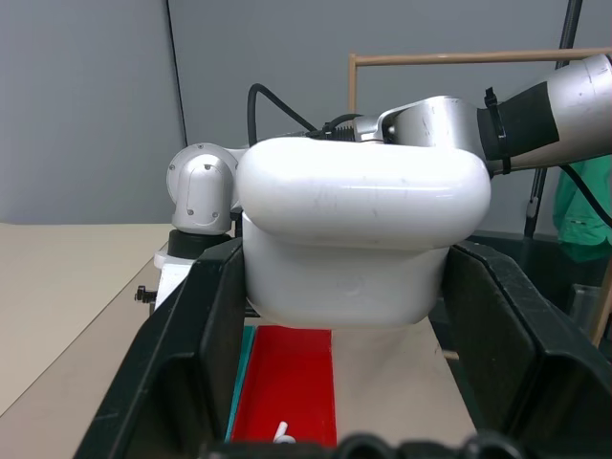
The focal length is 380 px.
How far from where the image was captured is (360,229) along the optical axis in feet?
0.24

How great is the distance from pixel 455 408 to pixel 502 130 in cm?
20.7

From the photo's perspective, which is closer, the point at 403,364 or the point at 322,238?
the point at 322,238

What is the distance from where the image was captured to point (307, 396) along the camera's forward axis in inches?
11.82

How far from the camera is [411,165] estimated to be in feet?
0.24

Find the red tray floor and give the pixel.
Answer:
(292, 382)

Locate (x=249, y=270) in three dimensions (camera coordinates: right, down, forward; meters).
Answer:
(-0.014, 0.009, 0.091)

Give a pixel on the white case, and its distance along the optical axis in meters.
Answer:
[358,229], 0.075 meters

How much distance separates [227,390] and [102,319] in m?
0.40

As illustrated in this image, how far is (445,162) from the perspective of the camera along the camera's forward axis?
76 mm

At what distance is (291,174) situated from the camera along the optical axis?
7.2 centimetres

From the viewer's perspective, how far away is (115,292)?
46.4cm

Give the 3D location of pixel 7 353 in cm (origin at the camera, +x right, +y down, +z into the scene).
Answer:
(-28.7, 11.8, 35.7)

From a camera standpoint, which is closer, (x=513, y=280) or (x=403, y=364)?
(x=513, y=280)

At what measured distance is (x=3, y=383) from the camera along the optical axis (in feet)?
1.06

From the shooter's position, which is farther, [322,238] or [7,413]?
[7,413]

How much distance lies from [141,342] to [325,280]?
42mm

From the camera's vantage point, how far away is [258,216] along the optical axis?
75mm

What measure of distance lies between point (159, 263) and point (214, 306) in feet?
0.78
